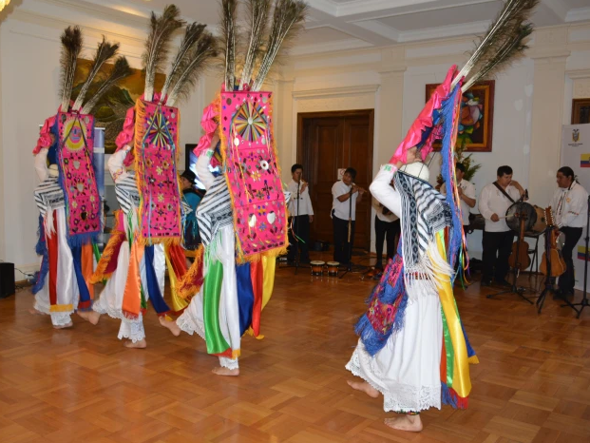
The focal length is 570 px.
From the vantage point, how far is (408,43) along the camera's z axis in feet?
29.6

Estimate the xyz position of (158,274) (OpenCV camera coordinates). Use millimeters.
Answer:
(-1120, 431, 4615)

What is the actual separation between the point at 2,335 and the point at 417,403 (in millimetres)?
3532

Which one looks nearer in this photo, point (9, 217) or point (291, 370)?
point (291, 370)

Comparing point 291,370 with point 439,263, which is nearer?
point 439,263

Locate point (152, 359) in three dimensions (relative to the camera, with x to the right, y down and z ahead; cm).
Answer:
(-107, 104, 424)

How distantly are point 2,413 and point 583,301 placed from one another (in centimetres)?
545

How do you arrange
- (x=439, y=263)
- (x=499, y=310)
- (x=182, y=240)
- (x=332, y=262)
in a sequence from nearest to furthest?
1. (x=439, y=263)
2. (x=182, y=240)
3. (x=499, y=310)
4. (x=332, y=262)

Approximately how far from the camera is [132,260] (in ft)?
14.6

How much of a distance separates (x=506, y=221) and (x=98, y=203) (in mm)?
4695

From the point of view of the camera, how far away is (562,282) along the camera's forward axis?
660 centimetres

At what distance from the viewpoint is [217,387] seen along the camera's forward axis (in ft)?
12.3

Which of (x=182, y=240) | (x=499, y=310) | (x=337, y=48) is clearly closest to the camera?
(x=182, y=240)

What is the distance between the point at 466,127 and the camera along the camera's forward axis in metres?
8.72

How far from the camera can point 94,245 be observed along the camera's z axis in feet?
16.9

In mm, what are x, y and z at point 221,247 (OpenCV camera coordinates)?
(-510, 182, 3936)

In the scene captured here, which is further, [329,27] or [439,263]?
[329,27]

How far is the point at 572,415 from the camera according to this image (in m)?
3.47

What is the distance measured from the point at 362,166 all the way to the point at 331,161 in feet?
2.18

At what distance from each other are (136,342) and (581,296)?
5.21m

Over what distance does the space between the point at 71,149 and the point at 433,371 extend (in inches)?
143

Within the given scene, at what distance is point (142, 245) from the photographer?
4453mm

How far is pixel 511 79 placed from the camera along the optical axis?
27.3 ft
